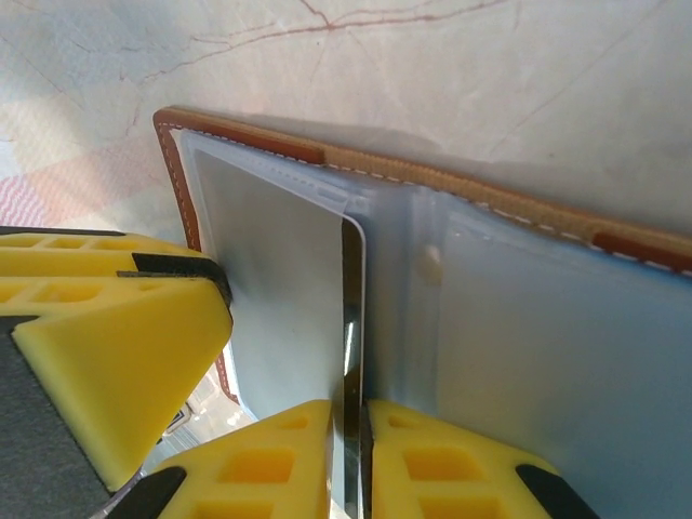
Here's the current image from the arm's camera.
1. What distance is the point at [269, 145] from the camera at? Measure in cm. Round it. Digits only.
8
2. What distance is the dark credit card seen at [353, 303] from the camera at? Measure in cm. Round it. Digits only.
8
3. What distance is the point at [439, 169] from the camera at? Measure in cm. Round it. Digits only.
6
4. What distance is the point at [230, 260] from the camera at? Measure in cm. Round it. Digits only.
11
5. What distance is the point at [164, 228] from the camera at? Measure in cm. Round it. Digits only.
14
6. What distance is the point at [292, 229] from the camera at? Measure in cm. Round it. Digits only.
9
